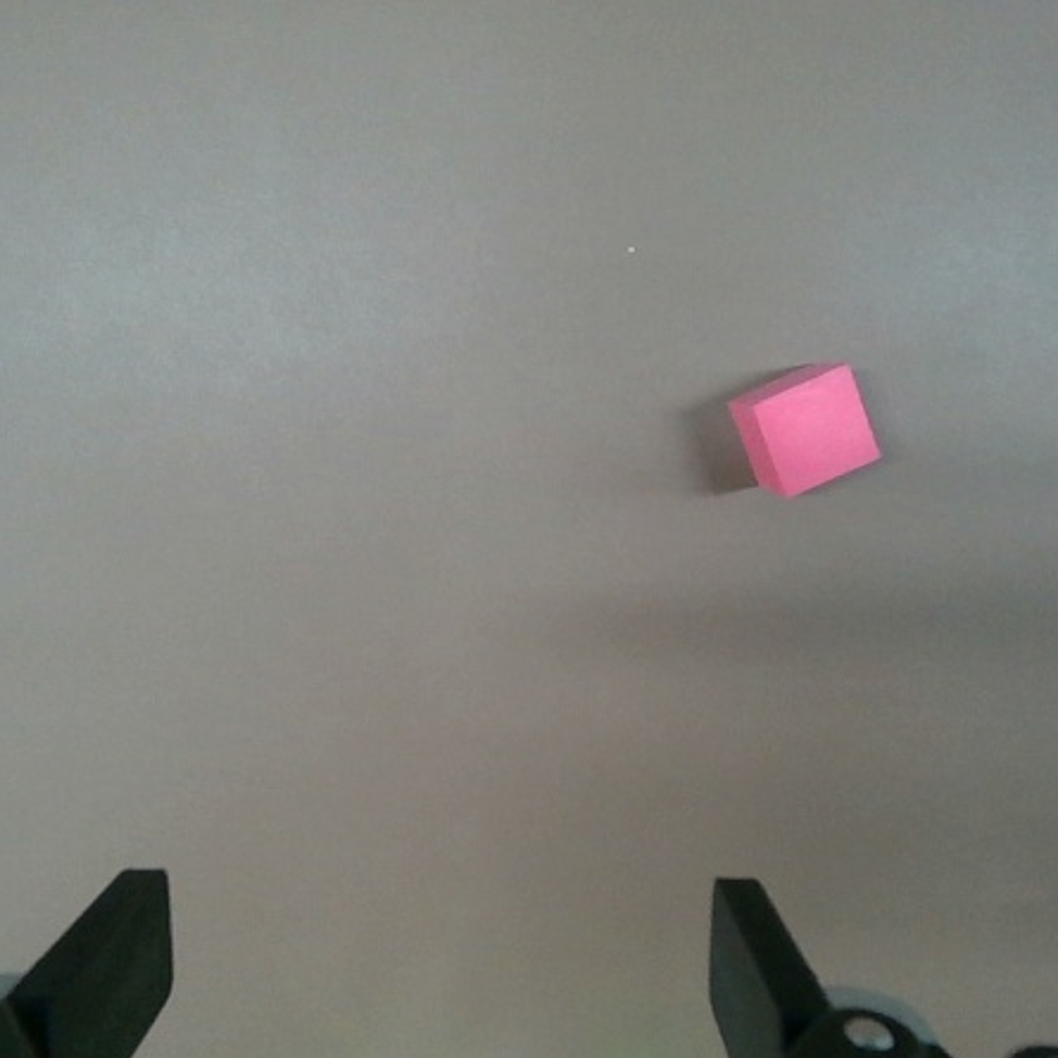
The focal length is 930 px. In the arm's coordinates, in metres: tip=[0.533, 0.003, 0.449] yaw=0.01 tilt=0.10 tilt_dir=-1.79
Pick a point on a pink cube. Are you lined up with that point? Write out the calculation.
Pink cube: pixel (807, 433)
Spot straight below the gripper: (500, 546)
Gap right in the picture ~ 0.181 m
Gap up in the picture ~ 0.071 m
Picture right, in the arm's axes = (cos(yaw), sin(yaw)) = (cos(0.01), sin(0.01)) = (1.000, 0.010)
Picture up, in the arm's axes = (-sin(yaw), cos(yaw)) = (-0.010, 1.000)
Move = gap right * picture right + gap up * picture up = 0.181 * (1.000, 0.010) + 0.071 * (-0.010, 1.000) = (0.180, 0.073) m
Target = tip + move = (0.533, 0.003) + (0.180, 0.073) = (0.713, 0.076) m
Length of the move = sqrt(0.180**2 + 0.073**2) = 0.194 m
Lined up (within 0.02 m)? 0.194 >= 0.02, so no
